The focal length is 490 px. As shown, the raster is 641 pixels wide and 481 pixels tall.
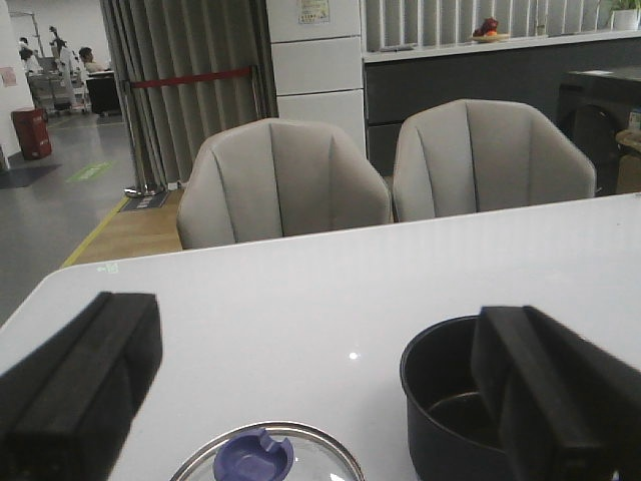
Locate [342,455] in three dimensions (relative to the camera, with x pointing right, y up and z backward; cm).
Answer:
(1.8, -20.4, -42.5)

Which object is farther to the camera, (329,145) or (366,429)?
(329,145)

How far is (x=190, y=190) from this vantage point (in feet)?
3.611

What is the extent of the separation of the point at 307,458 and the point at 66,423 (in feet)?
1.343

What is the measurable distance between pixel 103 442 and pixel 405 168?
112.4 cm

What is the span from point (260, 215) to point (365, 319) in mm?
603

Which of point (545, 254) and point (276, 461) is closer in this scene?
point (276, 461)

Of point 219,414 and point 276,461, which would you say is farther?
point 219,414

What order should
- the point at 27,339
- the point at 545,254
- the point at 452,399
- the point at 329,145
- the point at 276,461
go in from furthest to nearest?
the point at 329,145
the point at 545,254
the point at 27,339
the point at 452,399
the point at 276,461

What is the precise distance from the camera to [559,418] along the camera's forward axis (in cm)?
7.5

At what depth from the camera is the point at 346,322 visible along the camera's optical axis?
64.5 cm

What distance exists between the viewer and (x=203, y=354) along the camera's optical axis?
605mm

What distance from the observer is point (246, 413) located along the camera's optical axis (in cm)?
50.1

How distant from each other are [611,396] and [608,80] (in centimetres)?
231.4

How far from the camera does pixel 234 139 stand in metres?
1.176

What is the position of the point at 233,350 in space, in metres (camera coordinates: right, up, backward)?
(-0.108, -0.163, -0.609)

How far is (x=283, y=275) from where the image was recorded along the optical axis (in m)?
0.786

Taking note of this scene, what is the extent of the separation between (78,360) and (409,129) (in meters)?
1.198

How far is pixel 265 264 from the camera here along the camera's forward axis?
830mm

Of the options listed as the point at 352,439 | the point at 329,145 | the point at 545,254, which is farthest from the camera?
the point at 329,145

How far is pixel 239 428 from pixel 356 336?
190 millimetres

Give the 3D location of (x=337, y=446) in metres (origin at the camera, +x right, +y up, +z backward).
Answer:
(0.014, -0.200, -0.434)

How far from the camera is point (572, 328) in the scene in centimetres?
59.4
